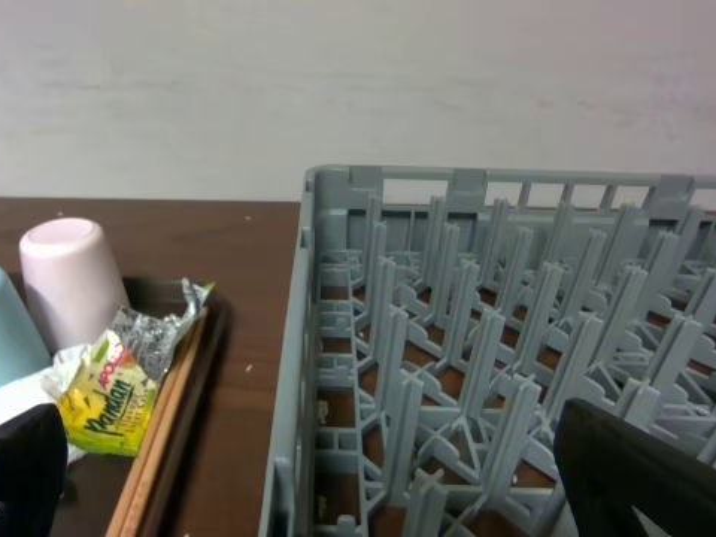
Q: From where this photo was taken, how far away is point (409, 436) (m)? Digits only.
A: 0.237
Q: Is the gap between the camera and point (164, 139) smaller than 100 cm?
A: Yes.
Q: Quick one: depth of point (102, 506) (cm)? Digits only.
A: 24.5
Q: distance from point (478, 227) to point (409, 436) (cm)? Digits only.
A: 24.8
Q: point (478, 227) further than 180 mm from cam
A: Yes.
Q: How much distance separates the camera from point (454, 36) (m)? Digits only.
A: 0.529
